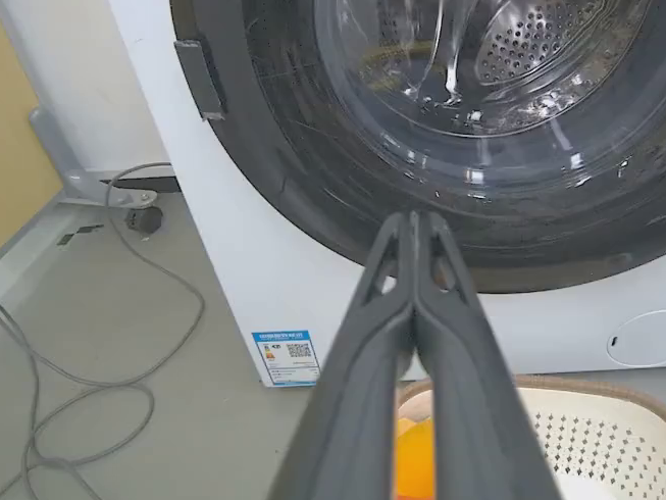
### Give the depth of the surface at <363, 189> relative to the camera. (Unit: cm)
45 cm

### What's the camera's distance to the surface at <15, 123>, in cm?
102 cm

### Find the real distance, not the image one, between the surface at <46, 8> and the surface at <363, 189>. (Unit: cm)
84 cm

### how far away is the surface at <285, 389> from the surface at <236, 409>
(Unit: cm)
7 cm

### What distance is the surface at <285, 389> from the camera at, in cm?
75 cm

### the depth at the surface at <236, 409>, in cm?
75 cm

